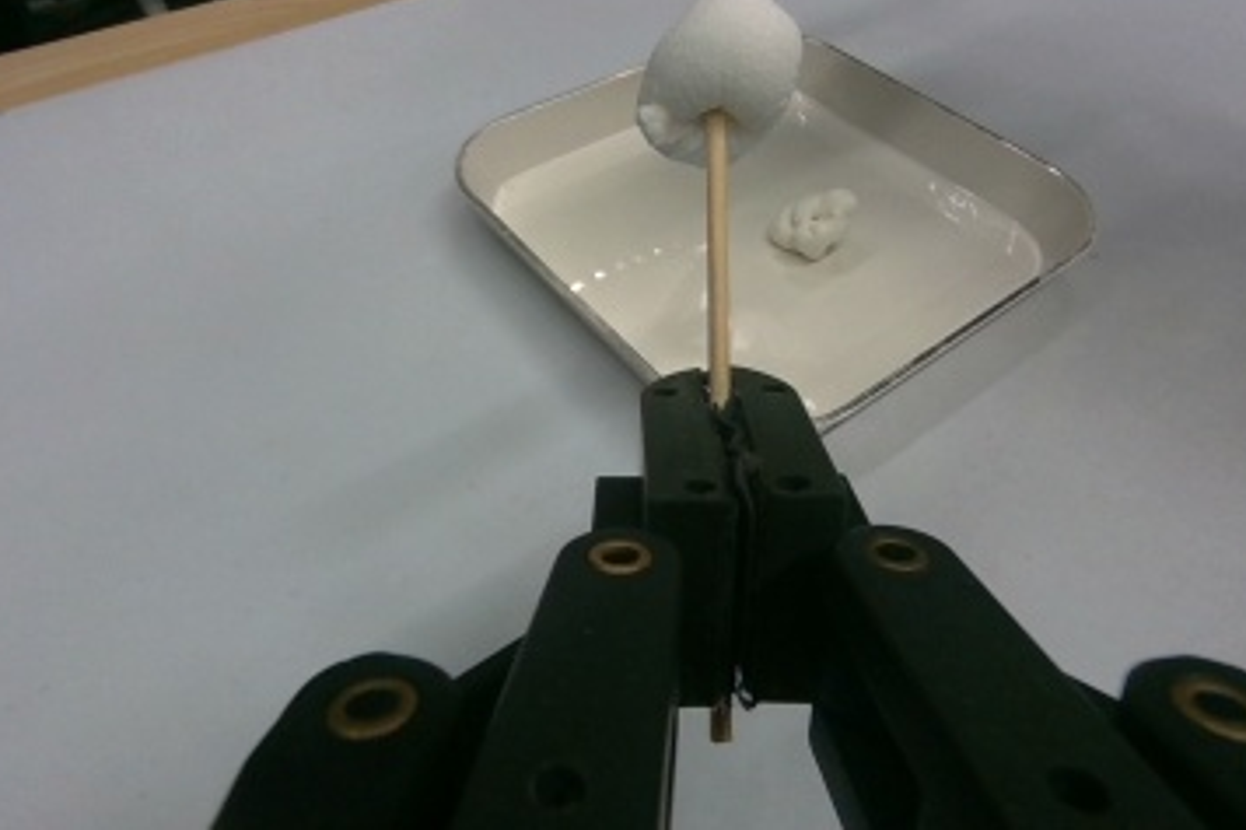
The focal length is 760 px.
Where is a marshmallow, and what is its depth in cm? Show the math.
Position in the image: (726, 57)
Edges: (668, 33), (769, 125)
Size in the image = sqrt((769 - 668)**2 + (125 - 33)**2) = 137 px
True size ~ 2.3 cm
Distance = focal length * true size / size in the image = 760 * 2.3 / 137 = 12.8 cm
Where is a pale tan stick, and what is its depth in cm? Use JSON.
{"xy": [719, 334], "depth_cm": 11.3}
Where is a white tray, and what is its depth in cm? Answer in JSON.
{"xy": [971, 222], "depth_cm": 23.9}
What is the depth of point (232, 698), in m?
0.148
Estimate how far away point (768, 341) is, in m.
0.207
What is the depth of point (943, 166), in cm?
25.1
